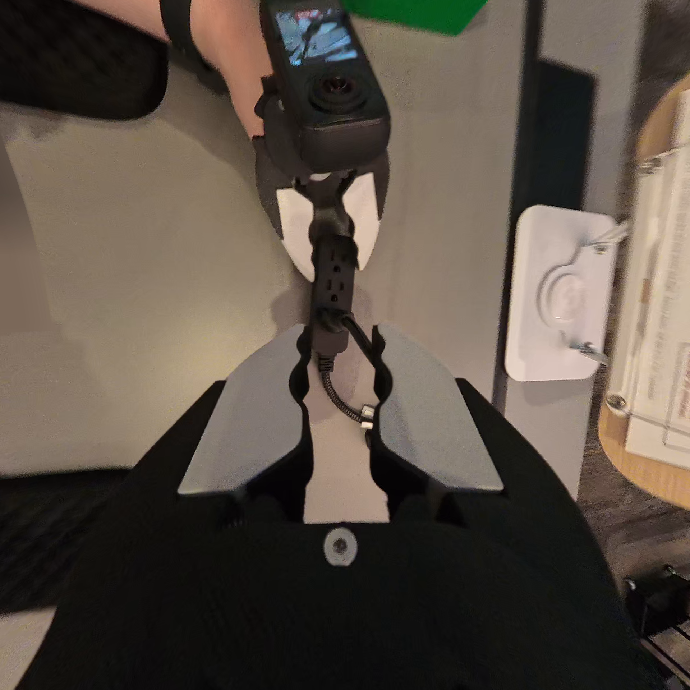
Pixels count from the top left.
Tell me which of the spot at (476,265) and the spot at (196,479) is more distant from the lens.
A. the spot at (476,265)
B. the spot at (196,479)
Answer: A
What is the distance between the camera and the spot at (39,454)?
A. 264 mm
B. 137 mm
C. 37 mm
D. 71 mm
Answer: A
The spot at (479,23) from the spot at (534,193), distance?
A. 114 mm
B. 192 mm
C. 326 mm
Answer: B
